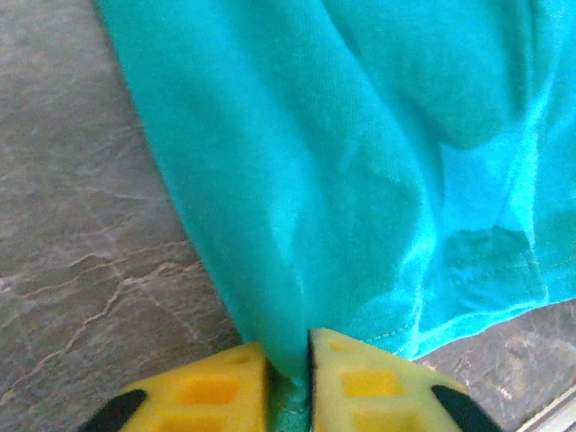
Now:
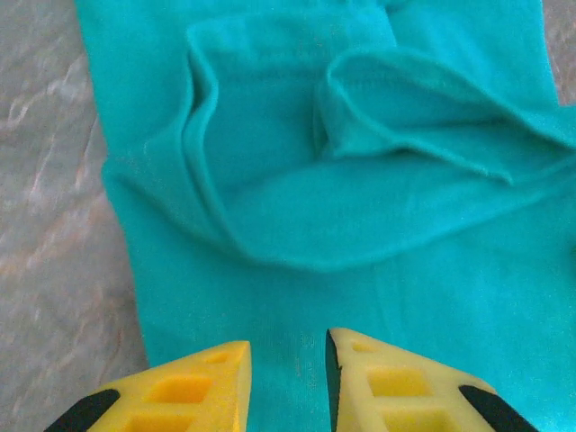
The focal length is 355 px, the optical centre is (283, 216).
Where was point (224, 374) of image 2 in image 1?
on the gripper
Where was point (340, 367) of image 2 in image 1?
on the gripper
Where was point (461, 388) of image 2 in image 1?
on the gripper
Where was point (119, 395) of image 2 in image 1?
on the gripper
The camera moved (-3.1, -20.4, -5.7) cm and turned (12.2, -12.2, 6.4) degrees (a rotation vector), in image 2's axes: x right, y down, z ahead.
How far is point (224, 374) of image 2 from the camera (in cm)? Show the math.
Same point in image 1: it moves with the camera, so can't triangulate
Estimated depth ≈ 7.0 cm
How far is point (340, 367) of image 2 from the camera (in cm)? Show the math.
Same point in image 1: it moves with the camera, so can't triangulate
Estimated depth ≈ 7.1 cm
